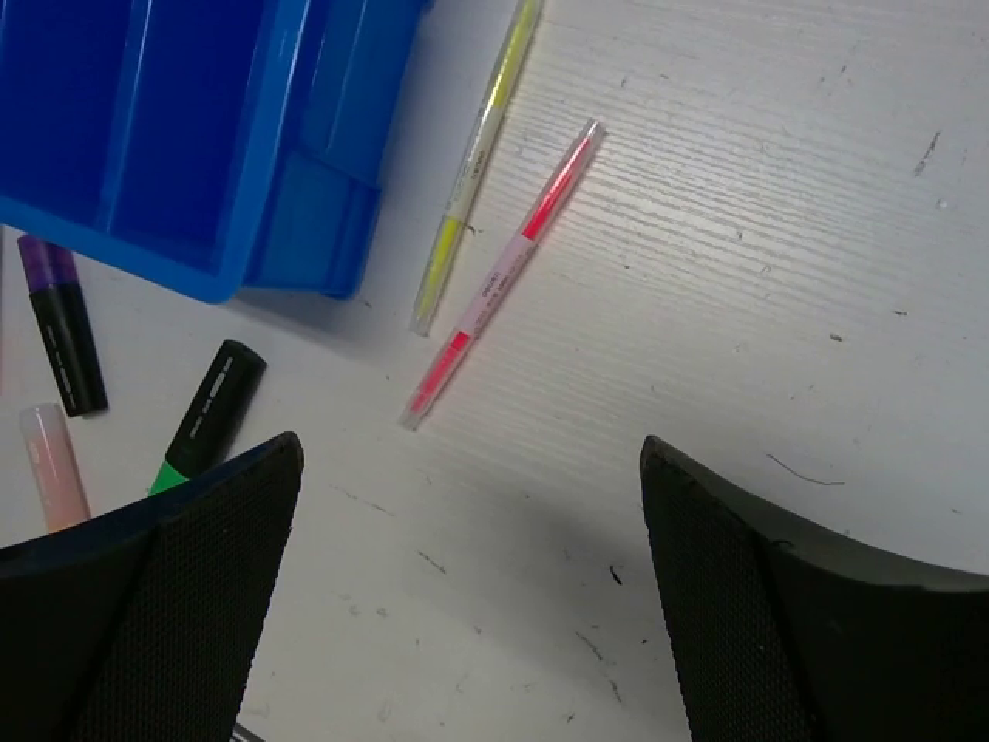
Operator: How much reach is still needed along the approach axis to get level with the purple pen at <50, 269>? Use inches.
Robot: 6.9
Operator: remaining gripper advance to the blue tray at <193, 142>? Use inches.
Robot: 6.8
Operator: In the direction the gripper is pointing, how far off is the yellow pen at <430, 285>? Use inches.
Robot: 4.7
Operator: Give me the side offset to the pink pen at <550, 201>, measured from the fingertips. Use inches.
Robot: right 1.1
Operator: How much farther forward along the tool axis is the pink pen at <550, 201> than the fingertips? Use inches.
Robot: 5.1
Operator: pointing line of jaws within 1.2 in of the yellow pen at <430, 285>
Robot: no
Operator: Align with the blue tray at <193, 142>: left or right?
Robot: left
